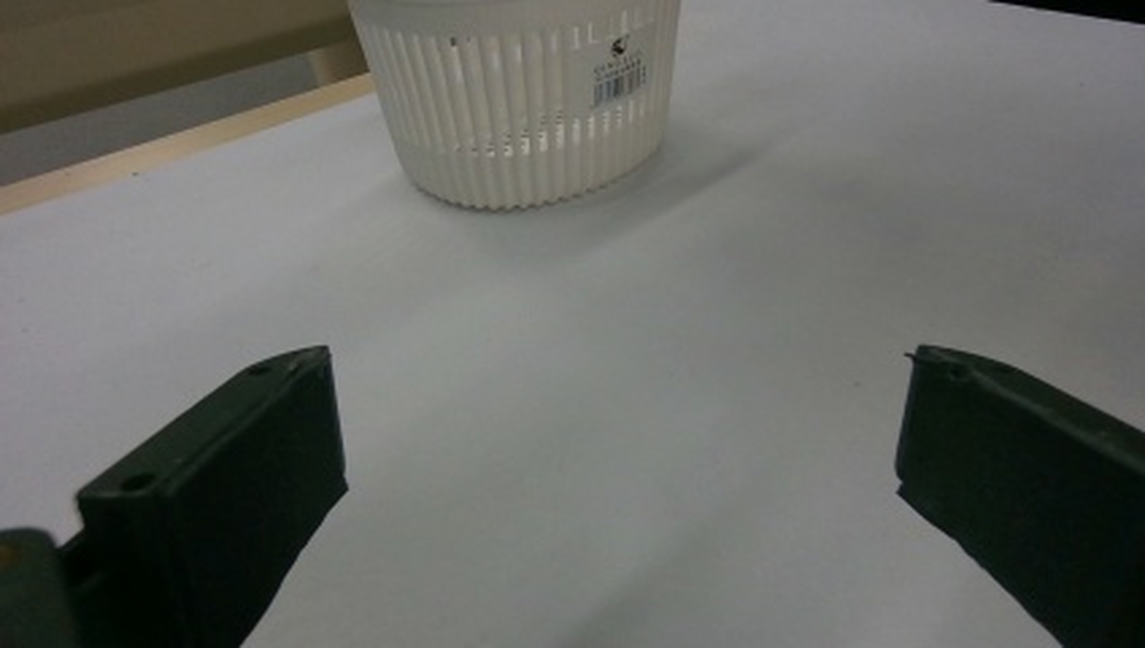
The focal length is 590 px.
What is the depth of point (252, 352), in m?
0.23
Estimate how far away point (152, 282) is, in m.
0.26
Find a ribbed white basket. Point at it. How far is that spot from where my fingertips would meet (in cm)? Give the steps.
Where the fingertips would meet: pixel (622, 363), depth ≈ 11.4 cm
Ribbed white basket: pixel (522, 109), depth ≈ 24.8 cm
Ahead = object depth - fingertip depth = 24.8 - 11.4 = 13.4 cm
Right of the fingertips ≈ -3.1 cm
Down from the fingertips ≈ -9.9 cm
Total distance = √(ahead² + right² + down²) = √(13.4² + (-3.1)² + (-9.9)²) = 16.9 cm
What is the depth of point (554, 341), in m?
0.22
